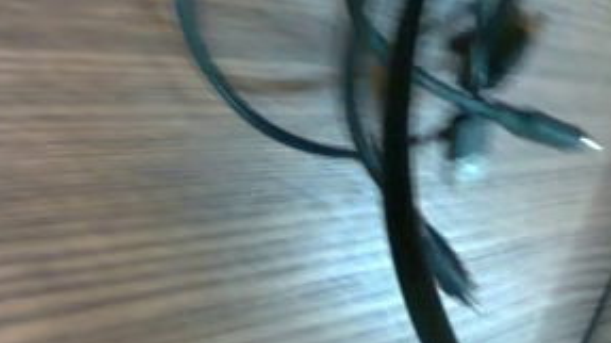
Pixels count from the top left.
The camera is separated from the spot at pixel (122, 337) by 0.205 meters.
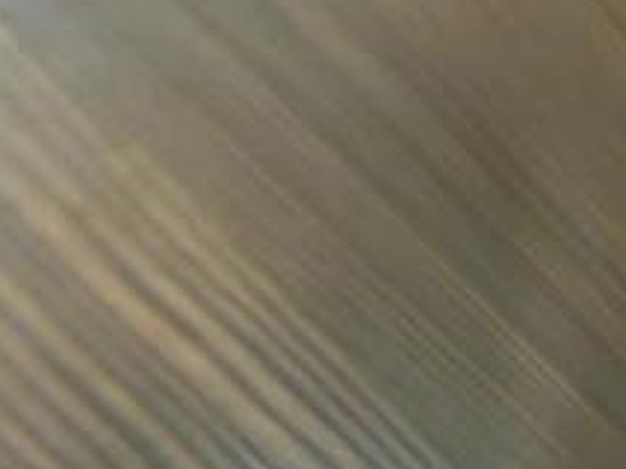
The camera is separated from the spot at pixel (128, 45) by 0.203 meters.
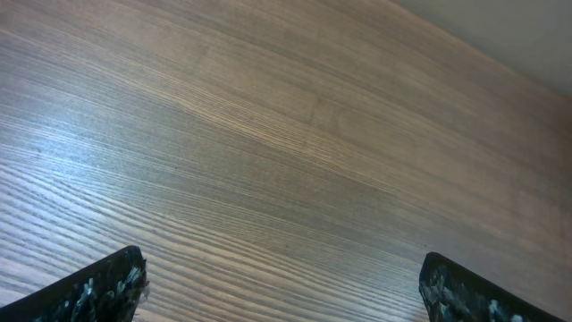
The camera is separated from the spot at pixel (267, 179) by 0.348 meters.
